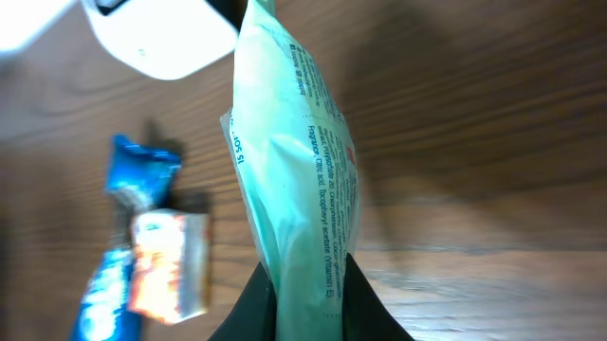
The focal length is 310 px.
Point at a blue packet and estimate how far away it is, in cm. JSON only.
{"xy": [146, 166], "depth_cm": 23.9}
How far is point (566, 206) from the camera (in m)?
0.133
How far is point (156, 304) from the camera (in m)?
0.208
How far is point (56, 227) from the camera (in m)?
0.337
